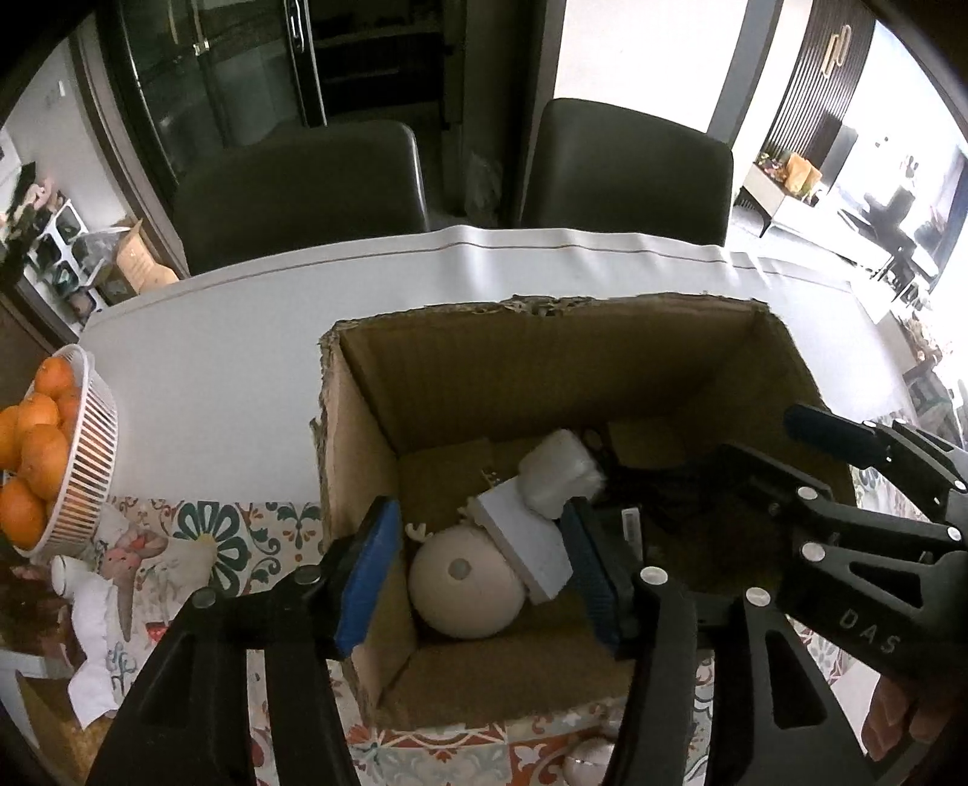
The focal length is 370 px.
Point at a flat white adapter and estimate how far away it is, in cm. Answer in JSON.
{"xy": [526, 544], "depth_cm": 20.8}
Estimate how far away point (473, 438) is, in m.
0.260
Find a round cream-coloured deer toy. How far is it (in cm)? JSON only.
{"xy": [466, 589], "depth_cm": 19.2}
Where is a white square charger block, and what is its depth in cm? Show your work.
Location: (556, 477)
Edges: (522, 497), (590, 454)
Size in pixels = sqrt((590 - 522)**2 + (497 - 454)**2) = 80 px
Real size ~ 5.0 cm
Distance from the camera = focal length * real size / size in pixels = 370 * 5.0 / 80 = 23.1 cm
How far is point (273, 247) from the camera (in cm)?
40.4
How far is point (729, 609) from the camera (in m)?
0.061
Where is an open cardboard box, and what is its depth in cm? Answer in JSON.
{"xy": [387, 423], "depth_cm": 21.6}
